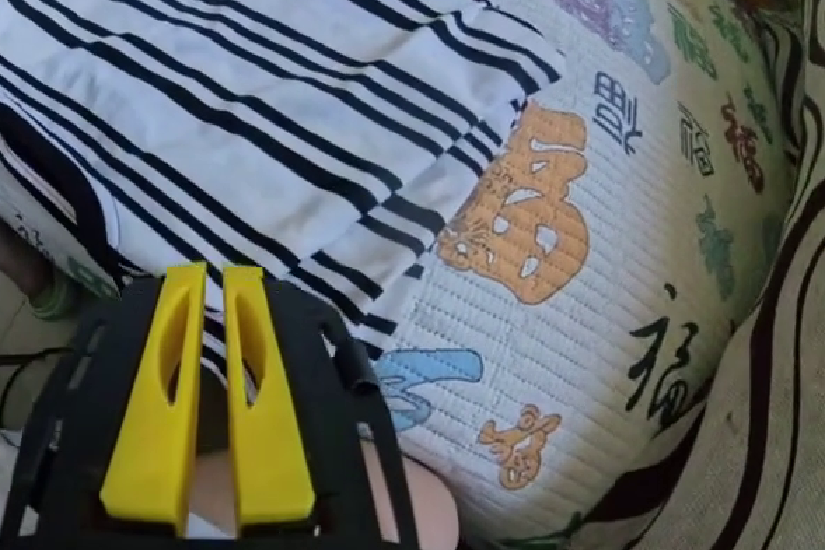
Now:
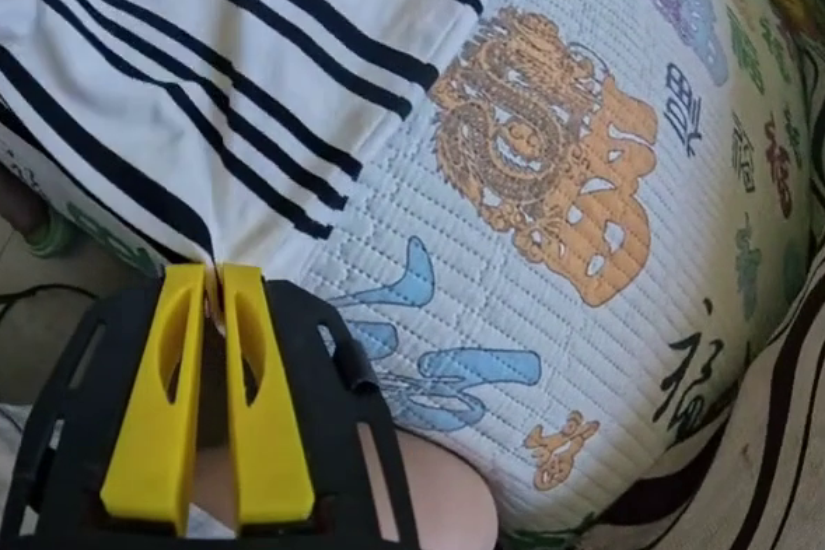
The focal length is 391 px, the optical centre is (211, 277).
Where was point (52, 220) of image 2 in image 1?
[56, 281]
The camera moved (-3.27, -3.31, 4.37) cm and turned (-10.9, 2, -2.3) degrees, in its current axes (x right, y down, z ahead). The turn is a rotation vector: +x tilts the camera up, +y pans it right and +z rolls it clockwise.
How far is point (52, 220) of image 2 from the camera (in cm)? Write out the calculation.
Match in image 1: (56, 281)
Lens distortion: too large to triangulate
Depth by eye ≈ 72.1 cm
